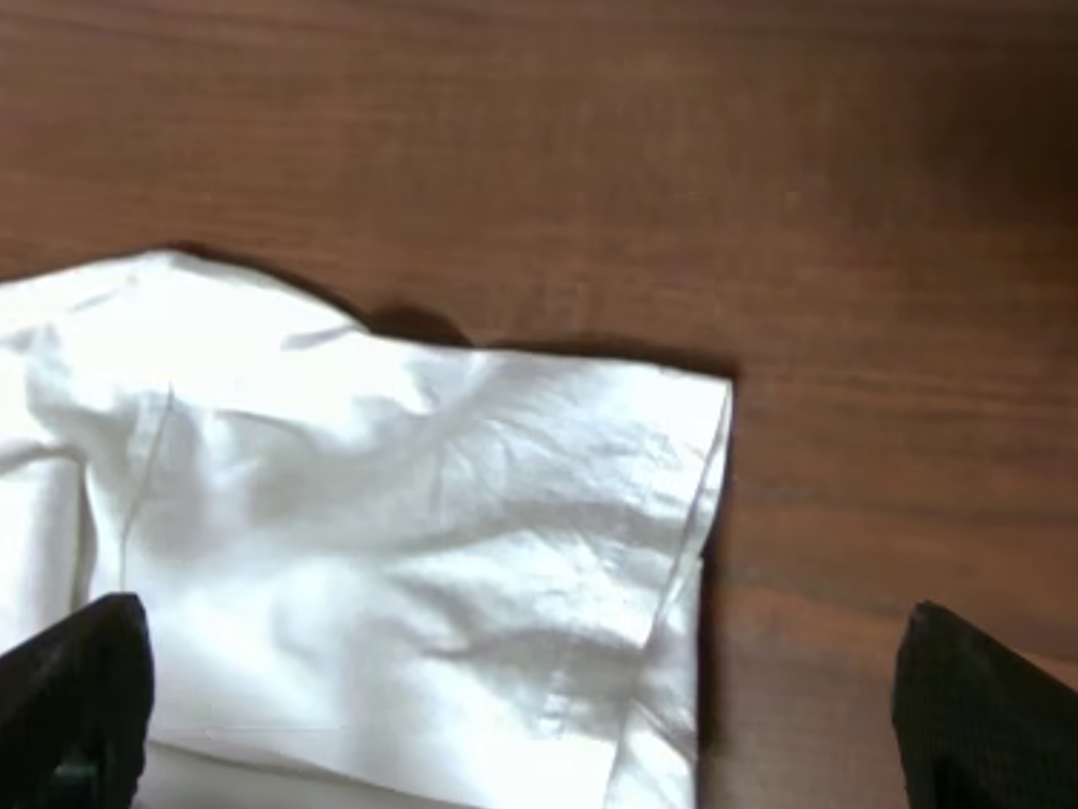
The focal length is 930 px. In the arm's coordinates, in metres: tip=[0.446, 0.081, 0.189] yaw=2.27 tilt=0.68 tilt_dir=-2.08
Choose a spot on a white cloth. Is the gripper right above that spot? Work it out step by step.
White cloth: pixel (396, 521)
Going straight down, the gripper lands at: (699, 577)
Gap right in the image ~ -0.096 m
Gap up in the image ~ 0.015 m
Image right, in the arm's axes = (cos(yaw), sin(yaw)) = (cos(2.27), sin(2.27)) = (-0.644, 0.765)
Image up, in the arm's axes = (-sin(yaw), cos(yaw)) = (-0.765, -0.644)
Move = gap right * image right + gap up * image up = -0.096 * (-0.644, 0.765) + 0.015 * (-0.765, -0.644) = (0.050, -0.083) m
Goal = tip + move = (0.446, 0.081) + (0.050, -0.083) = (0.496, -0.002) m
Distance to move = sqrt(0.050**2 + (-0.083)**2) = 0.097 m
Lined up (within 0.02 m)? 0.097 >= 0.02, so no
